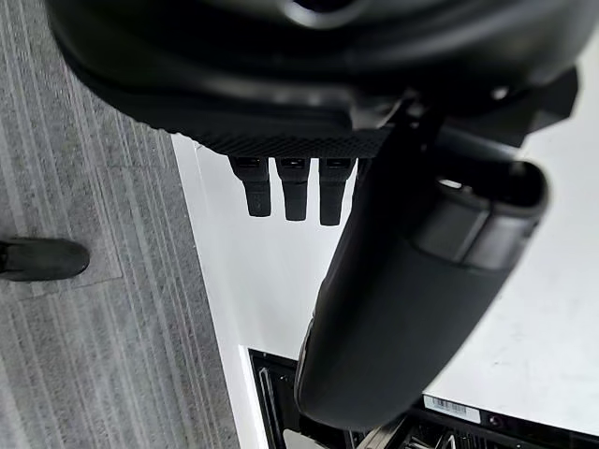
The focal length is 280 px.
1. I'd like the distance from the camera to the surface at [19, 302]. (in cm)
43
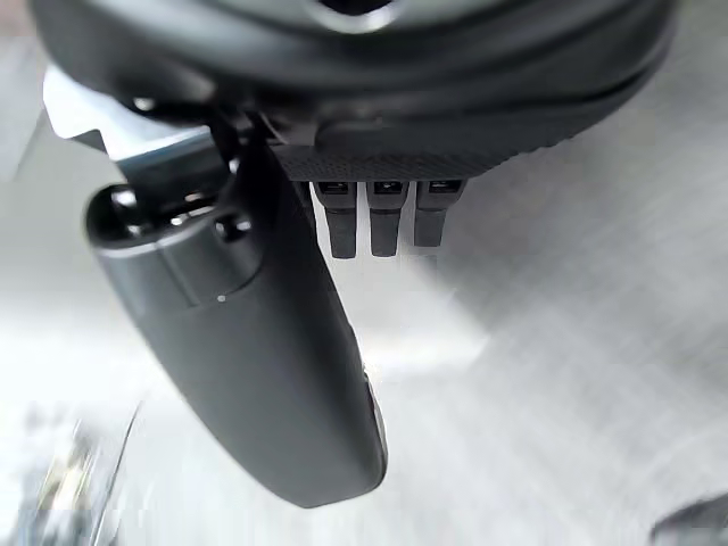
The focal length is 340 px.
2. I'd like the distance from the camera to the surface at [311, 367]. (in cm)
6
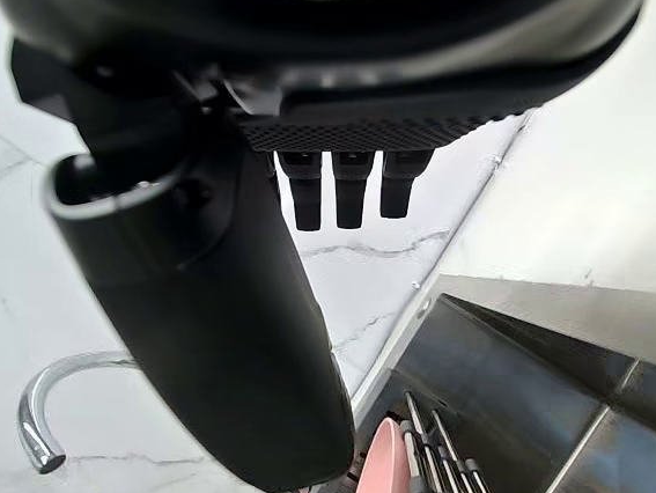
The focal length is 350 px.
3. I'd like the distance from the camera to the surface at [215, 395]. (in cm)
6
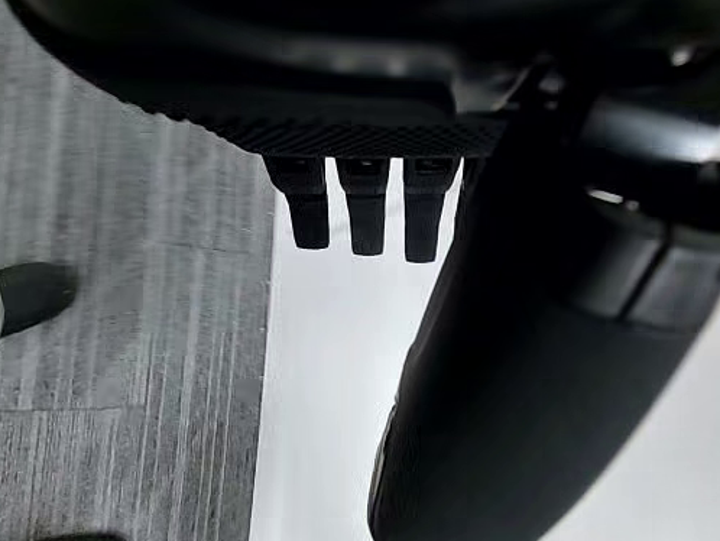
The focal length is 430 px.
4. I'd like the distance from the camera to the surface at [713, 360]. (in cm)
18
